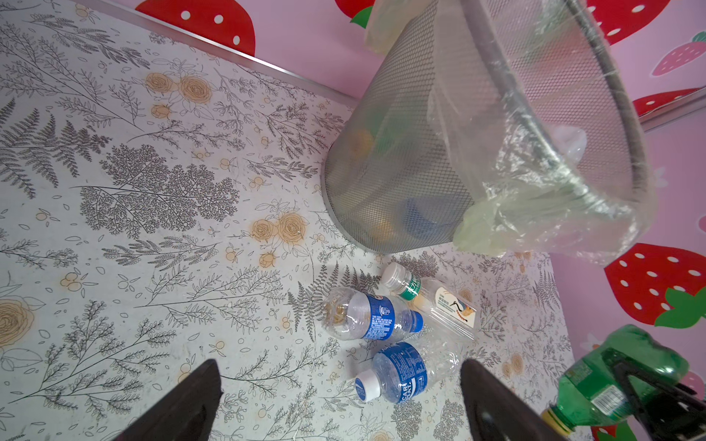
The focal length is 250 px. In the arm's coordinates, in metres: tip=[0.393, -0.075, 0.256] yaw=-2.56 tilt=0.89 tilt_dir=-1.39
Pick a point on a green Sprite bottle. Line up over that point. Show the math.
Green Sprite bottle: pixel (592, 400)
Spot straight below the gripper: (252, 339)
Offset right in the picture ≈ 0.373 m
Offset up in the picture ≈ -0.067 m
Picture right, in the arm's axes = (cos(yaw), sin(yaw)) = (cos(-2.56), sin(-2.56)) = (-0.836, -0.549)
Picture up, in the arm's axes = (-sin(yaw), cos(yaw)) = (0.549, -0.836)
Move = offset right × picture right + offset up × picture up = 0.373 × (-0.836, -0.549) + (-0.067) × (0.549, -0.836) = (-0.349, -0.149) m
New position = tip + move = (0.393, -0.075) + (-0.349, -0.149) = (0.044, -0.224) m
Distance to move = √((-0.349)² + (-0.149)²) = 0.379 m
Lined up to begin with (within 0.02 m)? 0.379 ≥ 0.02, so no
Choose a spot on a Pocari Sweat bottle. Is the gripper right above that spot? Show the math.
Pocari Sweat bottle: pixel (359, 314)
Spot straight below the gripper: (252, 339)
Offset right in the picture ≈ 0.116 m
Offset up in the picture ≈ 0.025 m
Picture right, in the arm's axes = (cos(yaw), sin(yaw)) = (cos(-2.56), sin(-2.56)) = (-0.836, -0.549)
Picture up, in the arm's axes = (-sin(yaw), cos(yaw)) = (0.549, -0.836)
Move = offset right × picture right + offset up × picture up = 0.116 × (-0.836, -0.549) + 0.025 × (0.549, -0.836) = (-0.083, -0.085) m
New position = tip + move = (0.393, -0.075) + (-0.083, -0.085) = (0.310, -0.160) m
Distance to move = √((-0.083)² + (-0.085)²) = 0.119 m
Lined up (within 0.02 m)? 0.119 ≥ 0.02, so no
